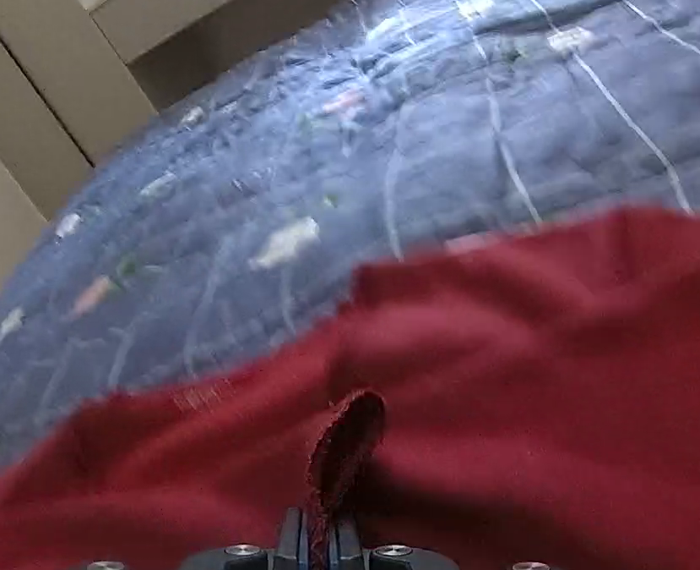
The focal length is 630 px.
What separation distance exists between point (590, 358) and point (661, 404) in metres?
0.028

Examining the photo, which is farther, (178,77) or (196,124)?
(178,77)

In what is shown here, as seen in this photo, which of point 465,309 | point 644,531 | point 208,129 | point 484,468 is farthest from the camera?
point 208,129

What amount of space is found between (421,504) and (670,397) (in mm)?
72

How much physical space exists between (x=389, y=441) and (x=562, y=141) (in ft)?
0.665

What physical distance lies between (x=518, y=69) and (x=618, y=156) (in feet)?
0.565

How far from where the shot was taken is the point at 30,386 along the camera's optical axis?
433 millimetres

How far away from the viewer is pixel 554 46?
432 mm

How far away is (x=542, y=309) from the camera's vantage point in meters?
0.202

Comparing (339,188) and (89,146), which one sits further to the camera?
(89,146)

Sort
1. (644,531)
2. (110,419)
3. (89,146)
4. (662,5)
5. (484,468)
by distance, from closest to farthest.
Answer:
(644,531), (484,468), (110,419), (662,5), (89,146)

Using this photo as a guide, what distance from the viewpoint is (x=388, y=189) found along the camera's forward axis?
36.7 centimetres

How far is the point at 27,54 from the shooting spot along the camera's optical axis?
159.9 centimetres

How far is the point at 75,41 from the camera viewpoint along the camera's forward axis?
1.584 metres

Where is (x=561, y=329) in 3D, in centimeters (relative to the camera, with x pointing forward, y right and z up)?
(18.7, 6.5, -1.2)

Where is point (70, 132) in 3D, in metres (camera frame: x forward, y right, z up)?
(1.741, -0.829, 0.481)

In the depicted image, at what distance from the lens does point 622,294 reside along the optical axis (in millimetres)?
182

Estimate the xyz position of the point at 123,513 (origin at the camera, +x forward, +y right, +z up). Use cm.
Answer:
(23.1, -9.1, -9.0)

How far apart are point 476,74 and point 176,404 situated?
0.323m

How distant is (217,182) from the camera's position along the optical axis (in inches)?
23.47

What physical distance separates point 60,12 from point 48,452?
1.645 m

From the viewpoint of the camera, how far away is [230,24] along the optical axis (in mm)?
1724

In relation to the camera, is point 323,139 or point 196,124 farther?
point 196,124
